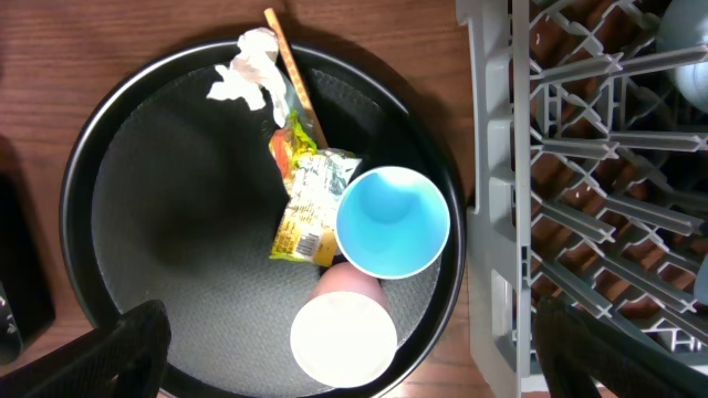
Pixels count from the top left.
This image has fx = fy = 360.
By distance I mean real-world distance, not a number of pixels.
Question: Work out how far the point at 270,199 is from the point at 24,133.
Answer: 23.5cm.

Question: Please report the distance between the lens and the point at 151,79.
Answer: 29.7cm.

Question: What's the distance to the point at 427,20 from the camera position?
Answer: 29.2cm.

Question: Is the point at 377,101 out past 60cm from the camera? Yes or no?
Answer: No.

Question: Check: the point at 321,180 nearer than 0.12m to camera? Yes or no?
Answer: No.

